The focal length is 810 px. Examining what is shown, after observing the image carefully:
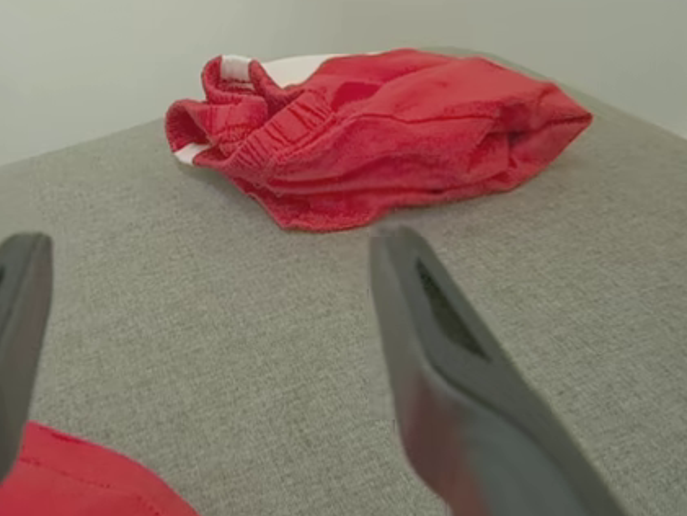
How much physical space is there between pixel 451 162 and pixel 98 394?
164 millimetres

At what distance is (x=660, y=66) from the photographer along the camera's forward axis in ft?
2.738

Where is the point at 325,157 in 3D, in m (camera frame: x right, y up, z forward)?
(-0.007, 0.041, 0.320)

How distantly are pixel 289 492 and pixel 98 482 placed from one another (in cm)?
5.5

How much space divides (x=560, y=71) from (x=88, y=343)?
2.045ft

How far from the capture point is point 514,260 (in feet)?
1.045

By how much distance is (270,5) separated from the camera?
653 millimetres

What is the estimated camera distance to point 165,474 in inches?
9.48

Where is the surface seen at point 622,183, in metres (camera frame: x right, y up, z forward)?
(0.120, 0.033, 0.363)

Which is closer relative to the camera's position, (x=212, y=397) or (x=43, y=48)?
(x=212, y=397)

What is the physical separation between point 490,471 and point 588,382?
0.198m

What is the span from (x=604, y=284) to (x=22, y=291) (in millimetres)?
249

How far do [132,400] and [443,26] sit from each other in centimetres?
54.8

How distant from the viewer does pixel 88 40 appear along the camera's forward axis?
608mm

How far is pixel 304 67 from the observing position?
0.435 m

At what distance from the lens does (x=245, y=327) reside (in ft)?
0.959

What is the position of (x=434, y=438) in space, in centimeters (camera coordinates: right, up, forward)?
(1.0, -1.9, 8.8)

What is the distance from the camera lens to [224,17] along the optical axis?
2.109 feet

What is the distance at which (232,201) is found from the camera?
36.9cm
